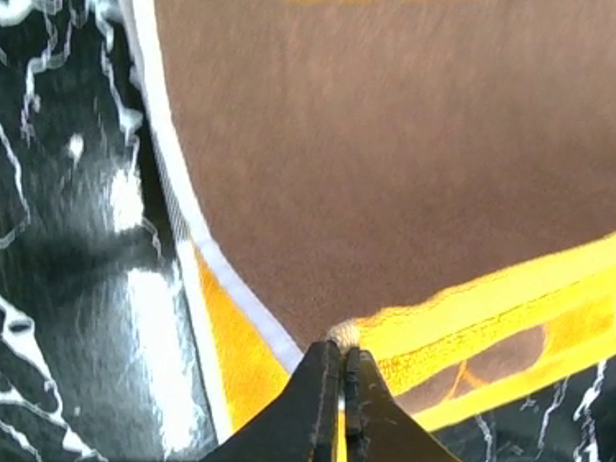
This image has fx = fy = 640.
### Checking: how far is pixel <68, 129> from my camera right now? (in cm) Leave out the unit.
22.9

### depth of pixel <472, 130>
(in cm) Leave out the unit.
29.4

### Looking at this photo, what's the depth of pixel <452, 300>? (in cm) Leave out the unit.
17.4

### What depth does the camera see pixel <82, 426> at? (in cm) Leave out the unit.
24.0

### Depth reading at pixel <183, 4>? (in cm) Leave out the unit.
23.3

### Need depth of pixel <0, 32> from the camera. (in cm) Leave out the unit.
21.8

